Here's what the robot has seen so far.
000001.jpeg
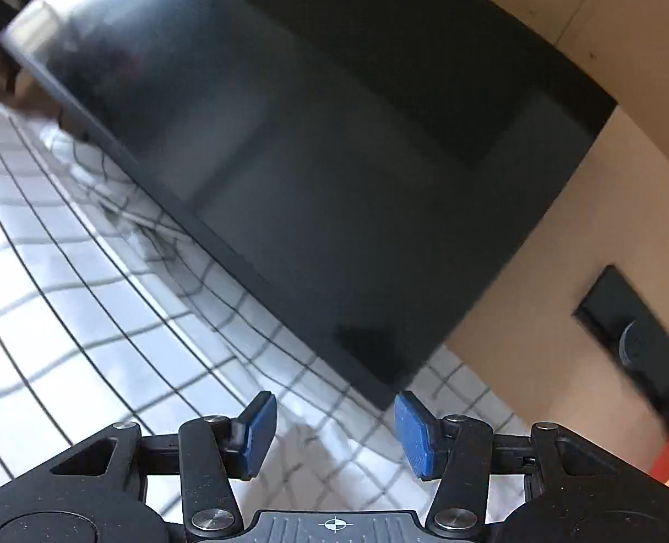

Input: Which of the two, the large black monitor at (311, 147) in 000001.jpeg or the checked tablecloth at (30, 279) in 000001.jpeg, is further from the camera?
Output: The large black monitor
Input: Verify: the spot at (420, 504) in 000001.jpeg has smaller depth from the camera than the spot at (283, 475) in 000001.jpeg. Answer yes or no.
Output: No
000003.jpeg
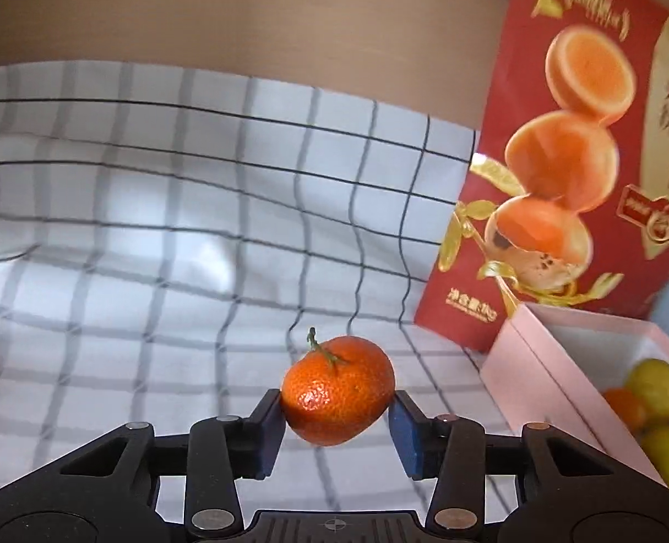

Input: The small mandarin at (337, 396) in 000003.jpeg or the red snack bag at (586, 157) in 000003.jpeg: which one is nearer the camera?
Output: The small mandarin
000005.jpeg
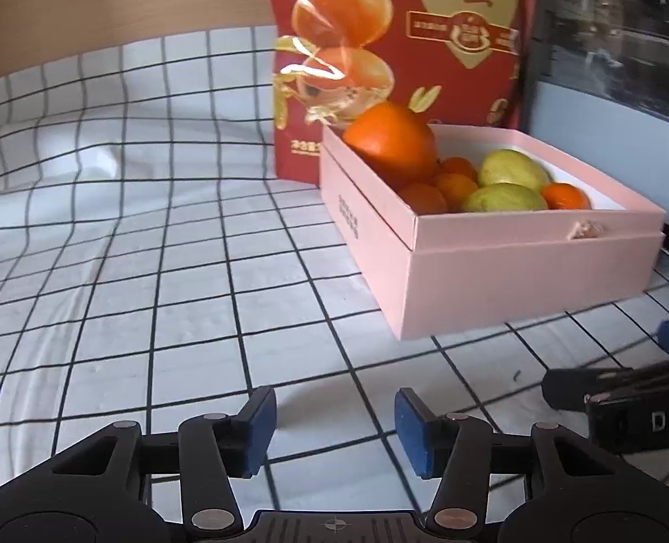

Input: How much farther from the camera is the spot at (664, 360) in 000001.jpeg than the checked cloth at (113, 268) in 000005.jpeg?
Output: 13.9cm
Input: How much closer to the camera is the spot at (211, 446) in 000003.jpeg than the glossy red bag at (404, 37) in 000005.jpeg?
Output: 24.2cm
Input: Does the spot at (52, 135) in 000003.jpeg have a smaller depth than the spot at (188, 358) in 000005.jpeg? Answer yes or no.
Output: No
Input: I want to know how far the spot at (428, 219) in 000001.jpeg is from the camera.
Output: Roughly 34.1cm
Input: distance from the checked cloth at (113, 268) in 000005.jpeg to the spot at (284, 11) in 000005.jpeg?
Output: Roughly 27.1cm
